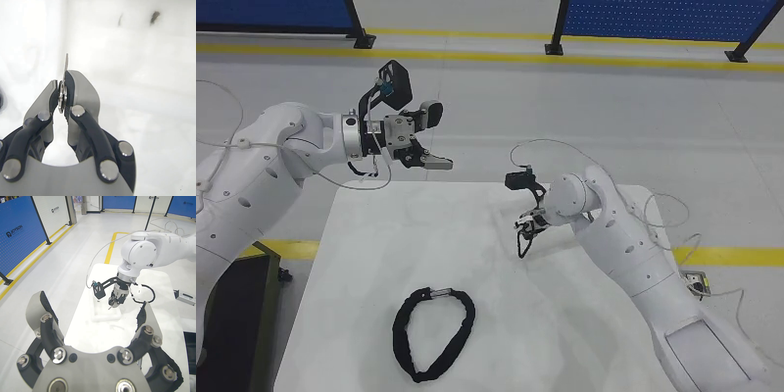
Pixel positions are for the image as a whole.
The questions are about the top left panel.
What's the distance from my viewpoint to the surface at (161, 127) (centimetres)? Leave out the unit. 26
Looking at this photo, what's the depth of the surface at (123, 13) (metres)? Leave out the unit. 0.16
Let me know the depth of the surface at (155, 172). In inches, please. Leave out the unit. 13
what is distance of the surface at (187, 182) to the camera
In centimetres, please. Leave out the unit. 35
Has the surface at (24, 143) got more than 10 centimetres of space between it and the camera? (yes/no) No.
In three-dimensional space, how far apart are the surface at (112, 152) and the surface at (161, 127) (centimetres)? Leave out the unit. 22
